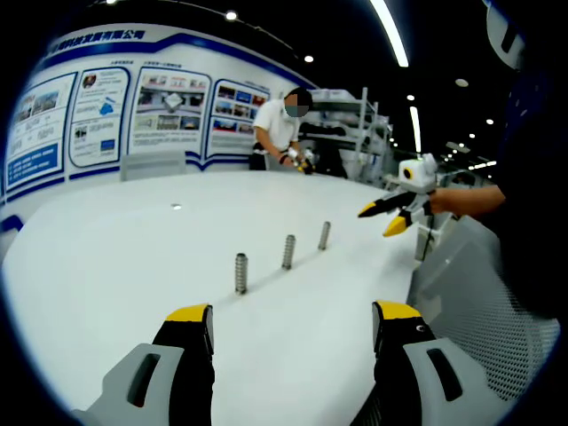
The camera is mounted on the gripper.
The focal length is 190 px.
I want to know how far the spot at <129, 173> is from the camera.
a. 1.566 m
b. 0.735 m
b. 0.735 m
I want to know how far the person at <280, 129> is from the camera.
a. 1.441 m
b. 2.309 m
a. 1.441 m
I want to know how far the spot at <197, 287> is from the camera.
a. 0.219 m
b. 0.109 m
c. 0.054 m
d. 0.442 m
a. 0.219 m
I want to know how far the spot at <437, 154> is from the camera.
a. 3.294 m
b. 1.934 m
a. 3.294 m
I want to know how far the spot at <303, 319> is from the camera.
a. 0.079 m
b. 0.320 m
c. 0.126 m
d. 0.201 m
d. 0.201 m
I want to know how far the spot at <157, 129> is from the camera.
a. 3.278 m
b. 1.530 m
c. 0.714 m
b. 1.530 m
